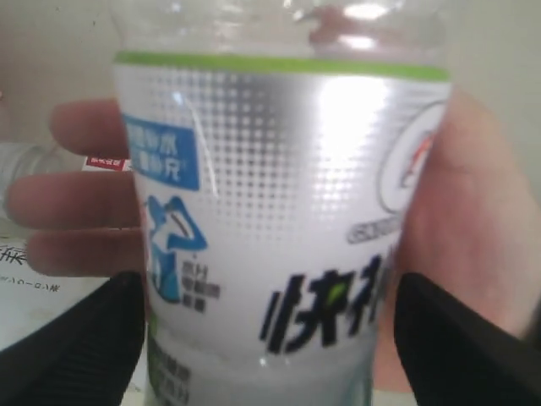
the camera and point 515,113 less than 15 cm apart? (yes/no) No.
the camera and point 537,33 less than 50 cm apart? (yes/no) Yes.
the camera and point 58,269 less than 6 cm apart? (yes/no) No.
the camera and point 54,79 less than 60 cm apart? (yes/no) Yes.
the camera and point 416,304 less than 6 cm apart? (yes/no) No.
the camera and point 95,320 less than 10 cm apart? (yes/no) Yes.
